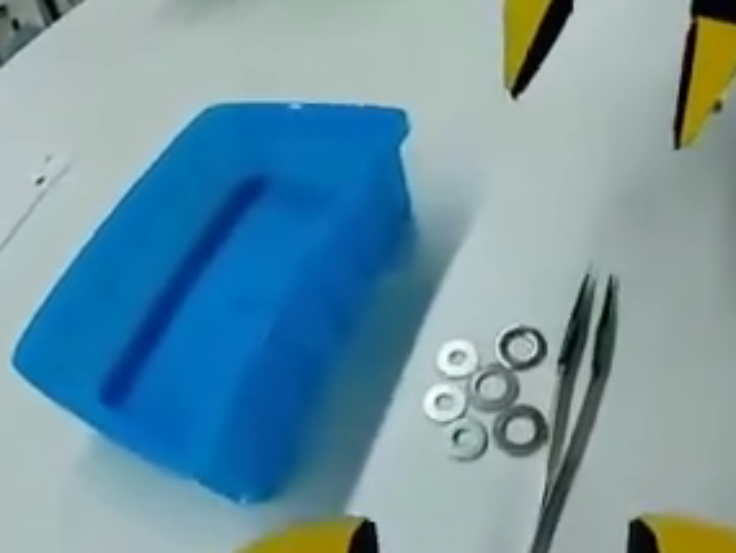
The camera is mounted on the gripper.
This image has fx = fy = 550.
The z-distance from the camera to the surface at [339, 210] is 19.8 centimetres.
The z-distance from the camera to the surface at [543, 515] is 15.5 centimetres.
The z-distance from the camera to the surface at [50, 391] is 17.3 centimetres.
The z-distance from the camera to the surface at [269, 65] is 41.0 centimetres.
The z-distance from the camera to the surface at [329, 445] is 19.3 centimetres.
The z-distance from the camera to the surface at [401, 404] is 19.6 centimetres.
